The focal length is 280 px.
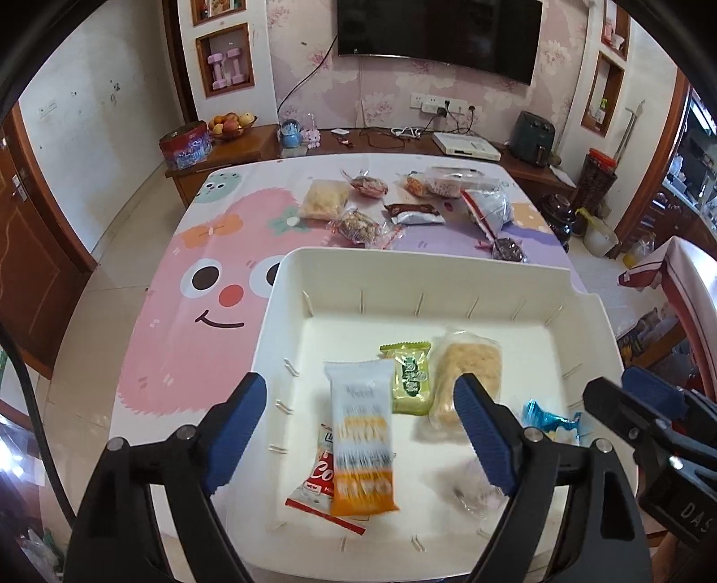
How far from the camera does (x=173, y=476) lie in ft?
0.161

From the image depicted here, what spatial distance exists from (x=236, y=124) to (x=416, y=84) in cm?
96.7

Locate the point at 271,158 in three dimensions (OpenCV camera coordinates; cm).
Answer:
(-39.9, -67.8, 111.4)

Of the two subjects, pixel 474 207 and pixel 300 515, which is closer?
pixel 300 515

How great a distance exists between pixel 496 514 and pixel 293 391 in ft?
0.747

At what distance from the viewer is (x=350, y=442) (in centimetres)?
19.1

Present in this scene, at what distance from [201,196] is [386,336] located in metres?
0.452

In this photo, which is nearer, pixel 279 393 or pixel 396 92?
pixel 279 393

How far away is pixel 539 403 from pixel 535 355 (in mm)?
57

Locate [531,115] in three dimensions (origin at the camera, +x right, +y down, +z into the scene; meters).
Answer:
(1.004, -1.086, 1.060)

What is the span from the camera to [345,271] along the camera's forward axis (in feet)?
0.817

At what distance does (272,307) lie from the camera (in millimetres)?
205

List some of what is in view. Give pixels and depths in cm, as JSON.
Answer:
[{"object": "white-and-orange oat stick pack", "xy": [361, 437], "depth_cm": 19.4}, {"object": "red-and-white packet", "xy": [316, 480], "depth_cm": 18.6}, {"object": "yellow pack", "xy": [323, 200], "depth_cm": 37.3}, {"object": "white-and-red bag", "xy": [489, 209], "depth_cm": 33.8}, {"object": "wooden cabinet", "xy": [251, 146], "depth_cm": 101.1}, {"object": "green packet", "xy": [410, 377], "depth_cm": 24.0}]

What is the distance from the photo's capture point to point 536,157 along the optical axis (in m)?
1.157

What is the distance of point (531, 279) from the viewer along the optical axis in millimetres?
236

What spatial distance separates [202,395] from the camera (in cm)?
24.4

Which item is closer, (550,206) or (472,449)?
(472,449)

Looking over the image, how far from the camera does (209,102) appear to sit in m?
1.023
